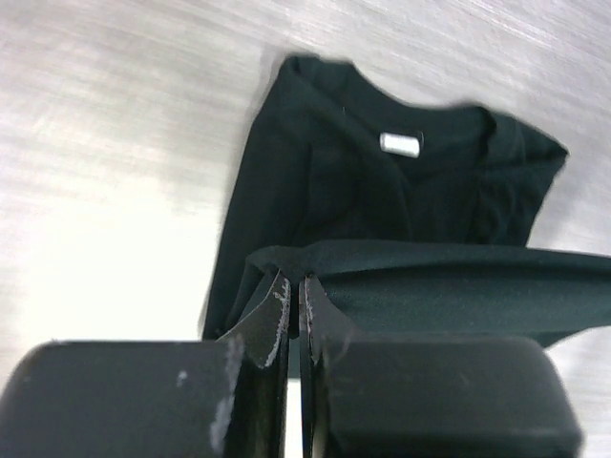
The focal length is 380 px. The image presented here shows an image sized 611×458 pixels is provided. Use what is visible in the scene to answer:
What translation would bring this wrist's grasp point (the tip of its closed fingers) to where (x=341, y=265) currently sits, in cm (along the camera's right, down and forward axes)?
(2.0, -0.2, 2.9)

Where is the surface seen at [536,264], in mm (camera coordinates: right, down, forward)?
(162, 24, 262)

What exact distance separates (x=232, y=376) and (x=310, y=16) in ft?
0.879

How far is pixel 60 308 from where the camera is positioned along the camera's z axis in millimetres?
271

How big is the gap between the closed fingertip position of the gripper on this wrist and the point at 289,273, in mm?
10

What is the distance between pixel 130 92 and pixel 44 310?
0.553 ft

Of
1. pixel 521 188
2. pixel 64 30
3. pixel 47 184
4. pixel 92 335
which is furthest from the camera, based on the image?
pixel 521 188

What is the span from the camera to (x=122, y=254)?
0.270 meters

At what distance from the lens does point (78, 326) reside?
27.9cm

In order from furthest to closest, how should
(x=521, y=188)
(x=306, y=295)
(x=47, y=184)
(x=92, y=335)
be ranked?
(x=521, y=188) → (x=92, y=335) → (x=47, y=184) → (x=306, y=295)

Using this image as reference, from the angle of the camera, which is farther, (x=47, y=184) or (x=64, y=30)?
(x=47, y=184)

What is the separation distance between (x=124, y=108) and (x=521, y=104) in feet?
1.021

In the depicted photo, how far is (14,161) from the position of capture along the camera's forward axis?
23.2cm

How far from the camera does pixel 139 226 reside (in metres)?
0.266

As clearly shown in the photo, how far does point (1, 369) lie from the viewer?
274mm

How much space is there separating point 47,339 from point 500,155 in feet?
1.281

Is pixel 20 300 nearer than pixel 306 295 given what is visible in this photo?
No

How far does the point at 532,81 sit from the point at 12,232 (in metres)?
0.410

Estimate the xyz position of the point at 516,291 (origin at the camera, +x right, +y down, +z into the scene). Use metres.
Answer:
(0.147, 0.042, 0.260)

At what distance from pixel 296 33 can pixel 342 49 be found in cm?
3.4

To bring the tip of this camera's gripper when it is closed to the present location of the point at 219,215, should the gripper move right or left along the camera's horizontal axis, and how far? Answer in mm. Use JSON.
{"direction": "left", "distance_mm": 62}

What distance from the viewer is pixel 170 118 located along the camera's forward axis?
24.8cm

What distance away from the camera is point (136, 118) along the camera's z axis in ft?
0.795

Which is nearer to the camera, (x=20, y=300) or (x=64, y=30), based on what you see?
(x=64, y=30)

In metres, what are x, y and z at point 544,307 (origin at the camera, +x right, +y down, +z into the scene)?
(0.176, 0.057, 0.275)

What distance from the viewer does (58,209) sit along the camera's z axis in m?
0.248

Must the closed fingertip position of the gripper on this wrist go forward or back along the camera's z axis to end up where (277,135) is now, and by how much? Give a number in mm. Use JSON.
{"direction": "forward", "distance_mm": 117}
